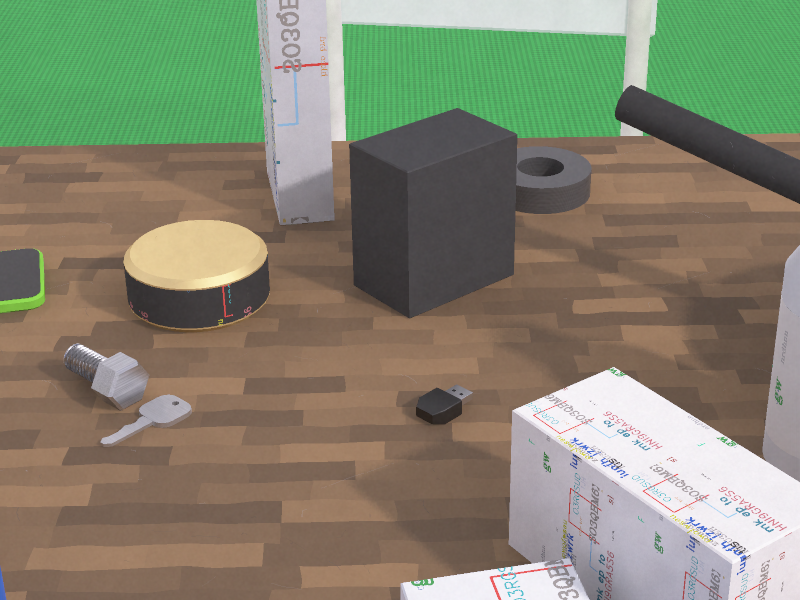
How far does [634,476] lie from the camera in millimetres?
633

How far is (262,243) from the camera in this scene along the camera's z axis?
91.6 cm

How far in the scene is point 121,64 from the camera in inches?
142.34

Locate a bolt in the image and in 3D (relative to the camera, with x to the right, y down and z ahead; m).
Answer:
(109, 375), at (-0.154, 0.040, 0.810)

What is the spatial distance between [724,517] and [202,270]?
0.382 metres

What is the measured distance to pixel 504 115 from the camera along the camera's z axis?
3310 millimetres

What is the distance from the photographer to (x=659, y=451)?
2.126 feet

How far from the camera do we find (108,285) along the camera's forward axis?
942 millimetres

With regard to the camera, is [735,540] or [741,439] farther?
[741,439]

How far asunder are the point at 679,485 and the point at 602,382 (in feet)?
0.270

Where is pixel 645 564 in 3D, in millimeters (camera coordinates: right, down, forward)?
(101, 109, 630)

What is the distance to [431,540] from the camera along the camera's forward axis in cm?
71.9

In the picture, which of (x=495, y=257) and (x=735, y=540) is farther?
(x=495, y=257)

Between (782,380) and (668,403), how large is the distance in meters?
0.090

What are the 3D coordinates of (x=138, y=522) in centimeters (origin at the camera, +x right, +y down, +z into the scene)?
(-12.6, 10.7, 73.5)

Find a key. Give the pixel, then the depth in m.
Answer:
(153, 415), 0.810 m

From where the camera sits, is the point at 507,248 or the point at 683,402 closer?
the point at 683,402

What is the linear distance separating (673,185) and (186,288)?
1.209 feet

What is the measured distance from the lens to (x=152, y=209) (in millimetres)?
1035
